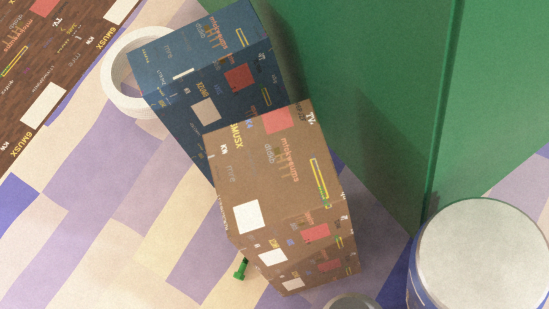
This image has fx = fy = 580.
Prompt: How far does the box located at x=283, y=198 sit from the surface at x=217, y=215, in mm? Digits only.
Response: 220

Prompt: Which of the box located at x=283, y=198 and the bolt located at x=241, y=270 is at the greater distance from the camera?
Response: bolt

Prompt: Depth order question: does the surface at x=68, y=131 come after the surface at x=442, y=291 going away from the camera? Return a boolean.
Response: true

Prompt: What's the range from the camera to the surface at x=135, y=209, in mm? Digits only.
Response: 564

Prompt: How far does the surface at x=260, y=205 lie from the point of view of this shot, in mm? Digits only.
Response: 337

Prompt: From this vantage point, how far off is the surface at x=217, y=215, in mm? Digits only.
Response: 545

